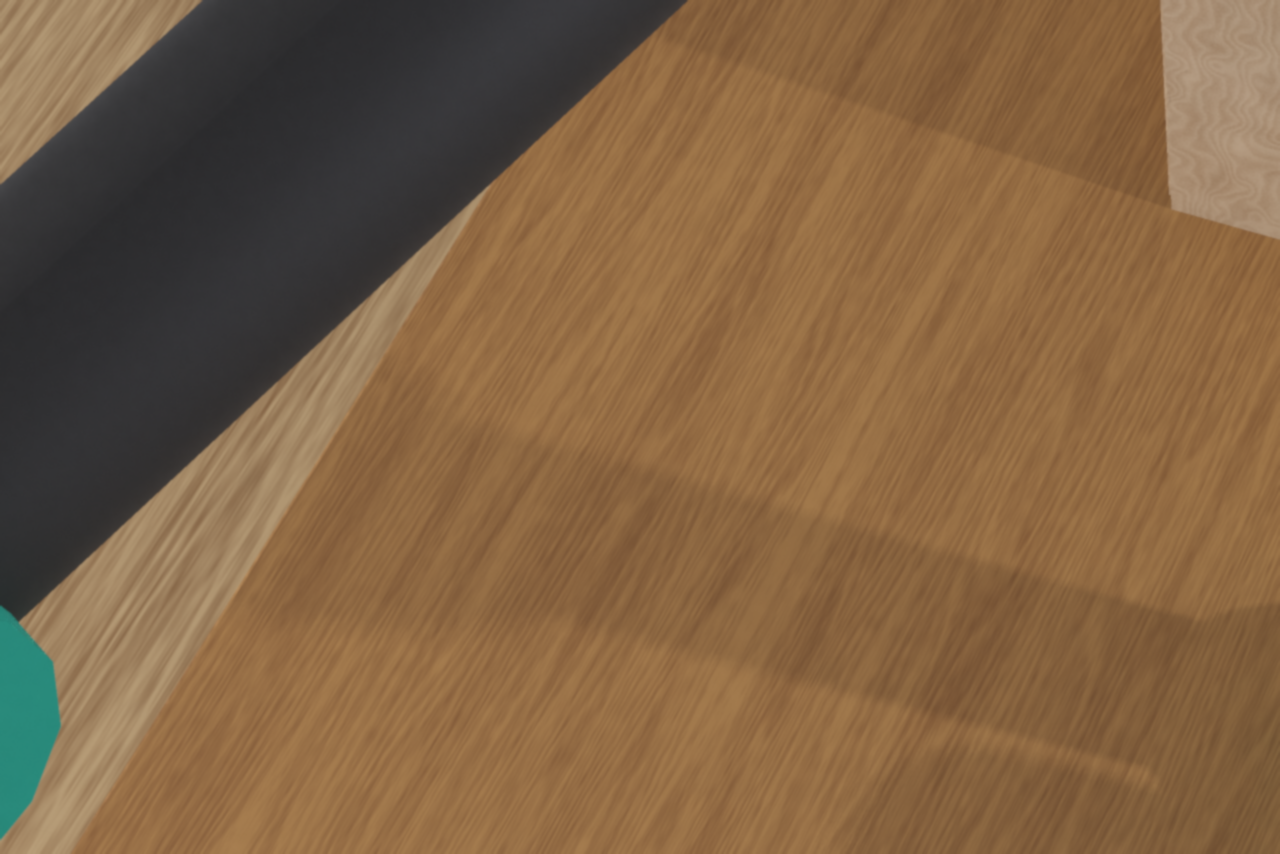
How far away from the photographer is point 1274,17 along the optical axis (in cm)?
123.1

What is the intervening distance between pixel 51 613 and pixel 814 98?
3.091 ft

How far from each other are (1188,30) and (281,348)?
2.365 ft

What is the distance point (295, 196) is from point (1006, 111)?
2.723ft

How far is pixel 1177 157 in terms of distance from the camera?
1317 millimetres

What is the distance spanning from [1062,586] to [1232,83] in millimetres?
188

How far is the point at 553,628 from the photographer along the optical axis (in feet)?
4.183

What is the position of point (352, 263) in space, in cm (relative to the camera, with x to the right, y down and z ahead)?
(-4.7, -2.7, 59.2)

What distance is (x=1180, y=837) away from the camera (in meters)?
1.190

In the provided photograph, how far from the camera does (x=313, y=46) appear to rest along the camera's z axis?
58.2 centimetres

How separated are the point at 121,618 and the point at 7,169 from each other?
387 mm

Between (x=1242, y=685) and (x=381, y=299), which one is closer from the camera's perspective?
(x=1242, y=685)

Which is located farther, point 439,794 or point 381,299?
point 381,299

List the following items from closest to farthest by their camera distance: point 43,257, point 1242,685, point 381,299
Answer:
point 43,257 → point 1242,685 → point 381,299

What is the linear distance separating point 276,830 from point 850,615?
213mm

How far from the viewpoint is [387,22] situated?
58.3 centimetres

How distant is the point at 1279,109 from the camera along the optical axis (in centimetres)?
126.9

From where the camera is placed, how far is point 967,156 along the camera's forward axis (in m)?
1.373

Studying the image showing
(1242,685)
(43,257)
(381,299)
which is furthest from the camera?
(381,299)

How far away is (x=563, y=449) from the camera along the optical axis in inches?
51.98

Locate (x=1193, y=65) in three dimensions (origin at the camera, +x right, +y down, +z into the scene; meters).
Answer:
(0.196, -0.128, 1.271)

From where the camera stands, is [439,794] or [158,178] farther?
[439,794]

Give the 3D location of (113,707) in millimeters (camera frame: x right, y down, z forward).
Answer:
(-316, 168, 2157)
